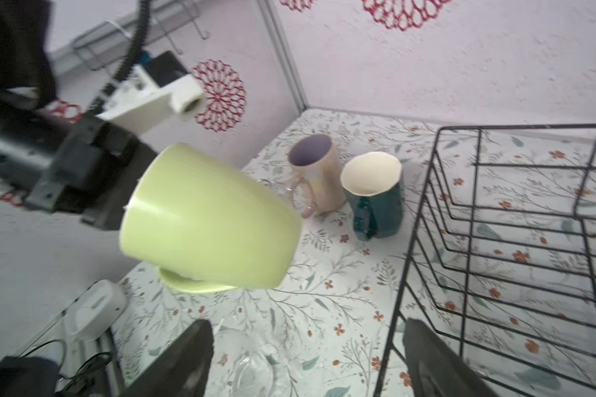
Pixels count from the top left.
- Please estimate the fingertips' distance from the dish rack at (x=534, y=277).
- Approx. 33.9 cm
- I need to line up with the teal mug at (x=372, y=175). How far sideways?
- Right 9.5 cm
- In the direction the fingers point, how far is the tall pale pink mug at (x=310, y=149) ahead of the jaws?
- Approx. 39.7 cm
